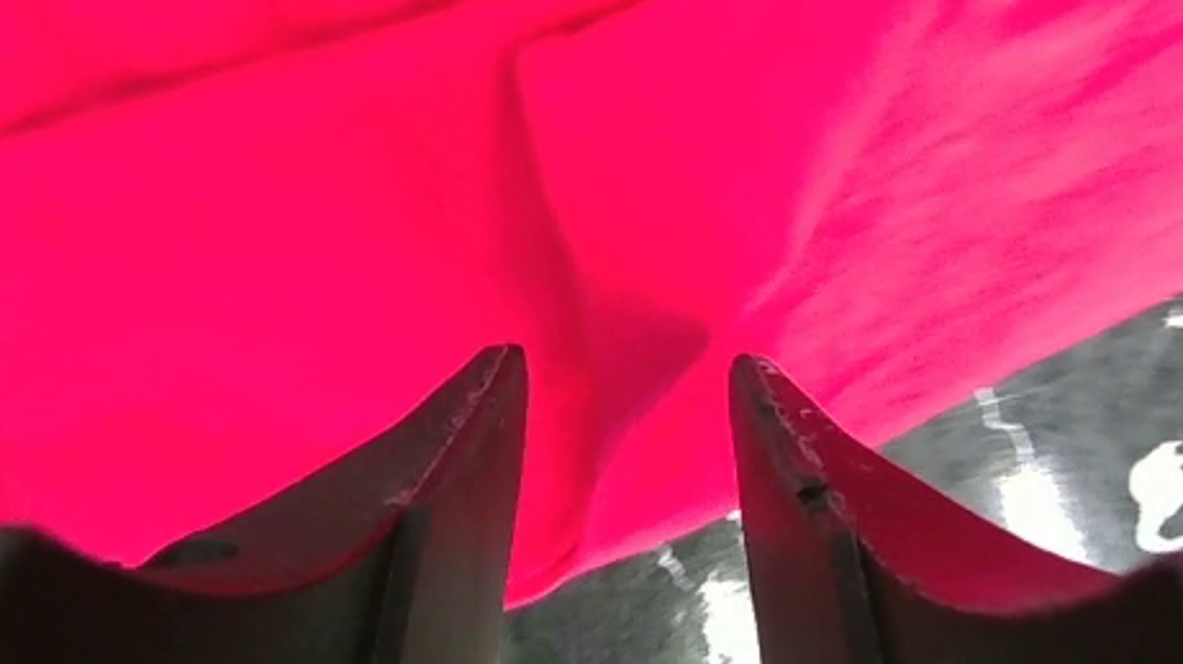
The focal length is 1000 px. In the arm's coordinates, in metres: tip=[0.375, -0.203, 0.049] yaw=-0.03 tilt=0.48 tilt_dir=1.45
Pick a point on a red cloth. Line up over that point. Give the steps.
Red cloth: pixel (324, 14)
Where the gripper would land: (625, 350)
Gap right in the image ~ -0.046 m
Gap up in the image ~ 0.051 m
Image right, in the arm's axes = (cos(yaw), sin(yaw)) = (cos(-0.03), sin(-0.03)) = (1.000, -0.030)
Image up, in the arm's axes = (-sin(yaw), cos(yaw)) = (0.030, 1.000)
Move = gap right * image right + gap up * image up = -0.046 * (1.000, -0.030) + 0.051 * (0.030, 1.000) = (-0.044, 0.052) m
New position = tip + move = (0.375, -0.203) + (-0.044, 0.052) = (0.331, -0.151) m
Distance to move = sqrt((-0.044)**2 + 0.052**2) = 0.068 m
Lined up before the move (within 0.02 m)? 0.068 >= 0.02, so no
